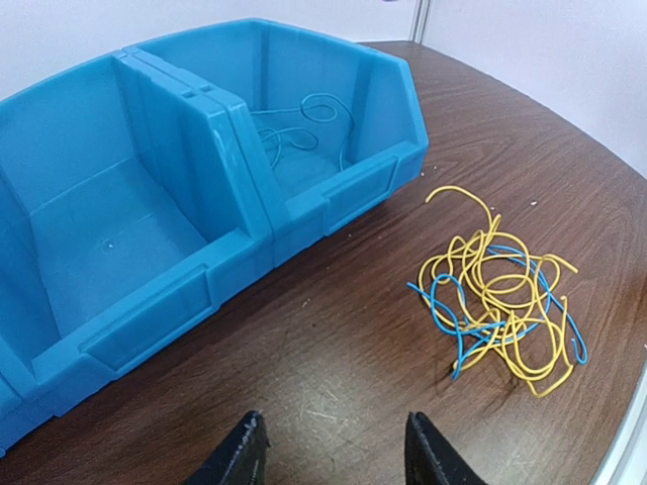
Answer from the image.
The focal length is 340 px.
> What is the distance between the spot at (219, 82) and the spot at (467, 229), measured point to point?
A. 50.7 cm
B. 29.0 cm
B.
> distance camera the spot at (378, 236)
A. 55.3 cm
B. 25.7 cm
B.
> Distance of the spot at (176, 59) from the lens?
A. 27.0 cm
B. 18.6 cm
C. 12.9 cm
A.
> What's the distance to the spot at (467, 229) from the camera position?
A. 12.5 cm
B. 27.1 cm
B.
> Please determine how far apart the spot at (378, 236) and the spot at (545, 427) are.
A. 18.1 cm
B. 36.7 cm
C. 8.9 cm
A.
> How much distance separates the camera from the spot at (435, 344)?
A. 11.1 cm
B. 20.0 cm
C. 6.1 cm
B.
